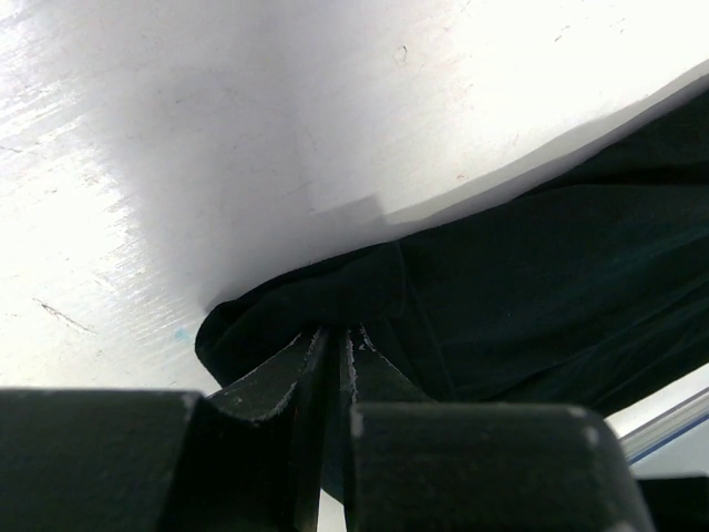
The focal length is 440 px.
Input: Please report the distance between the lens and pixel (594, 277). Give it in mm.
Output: Measured from the camera, pixel (594, 277) is 160 mm away.
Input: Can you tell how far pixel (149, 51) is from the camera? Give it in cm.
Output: Pixel (149, 51) appears at a camera distance of 9.0 cm.
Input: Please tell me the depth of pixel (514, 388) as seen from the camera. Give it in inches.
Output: The estimated depth of pixel (514, 388) from the camera is 8.6 in.
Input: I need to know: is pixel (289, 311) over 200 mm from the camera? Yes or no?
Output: no
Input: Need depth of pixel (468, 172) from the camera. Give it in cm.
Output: The depth of pixel (468, 172) is 14.0 cm.
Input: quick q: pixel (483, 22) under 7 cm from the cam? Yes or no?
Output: no
